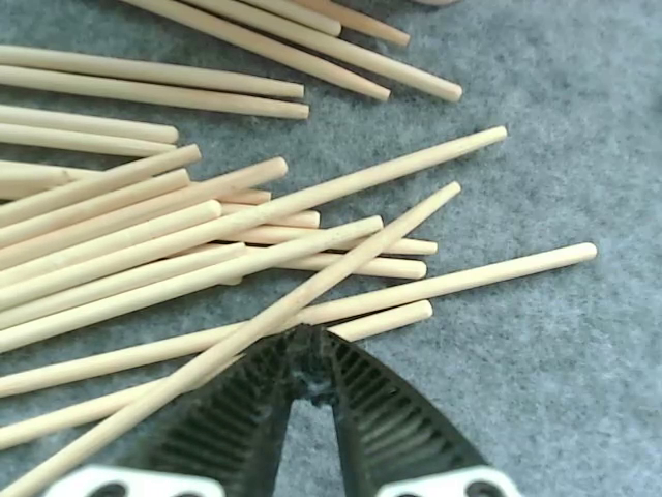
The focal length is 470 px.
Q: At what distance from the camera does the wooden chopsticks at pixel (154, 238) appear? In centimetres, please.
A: 13 centimetres.
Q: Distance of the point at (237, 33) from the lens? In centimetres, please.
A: 15 centimetres.
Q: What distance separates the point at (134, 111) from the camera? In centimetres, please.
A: 15 centimetres.
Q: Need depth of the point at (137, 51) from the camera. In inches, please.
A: 6 inches.
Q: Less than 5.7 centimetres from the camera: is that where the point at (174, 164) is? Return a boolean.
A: False
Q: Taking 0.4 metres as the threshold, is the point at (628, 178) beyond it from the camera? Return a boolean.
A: False
